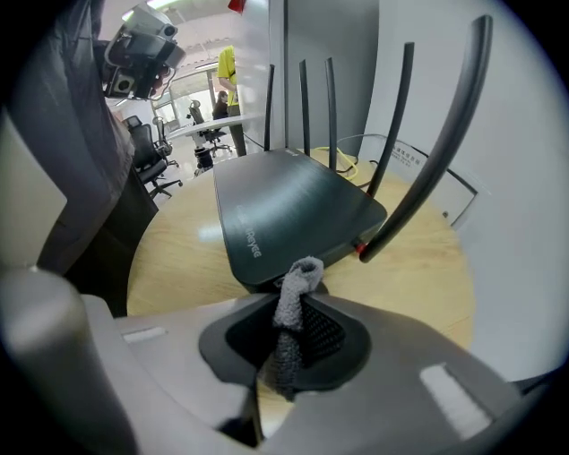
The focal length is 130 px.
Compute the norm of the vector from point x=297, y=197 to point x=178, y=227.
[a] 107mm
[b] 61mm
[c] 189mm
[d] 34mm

c

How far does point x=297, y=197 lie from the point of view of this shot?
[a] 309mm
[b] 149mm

b

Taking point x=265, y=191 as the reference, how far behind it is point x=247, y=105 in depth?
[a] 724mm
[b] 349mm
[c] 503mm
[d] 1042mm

b

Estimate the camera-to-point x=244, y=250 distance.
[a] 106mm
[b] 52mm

a

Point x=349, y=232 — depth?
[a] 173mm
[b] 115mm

b

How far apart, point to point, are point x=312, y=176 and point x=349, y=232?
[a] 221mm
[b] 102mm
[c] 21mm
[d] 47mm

b

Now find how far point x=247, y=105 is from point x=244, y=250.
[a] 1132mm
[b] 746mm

b

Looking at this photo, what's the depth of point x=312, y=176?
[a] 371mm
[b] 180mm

b

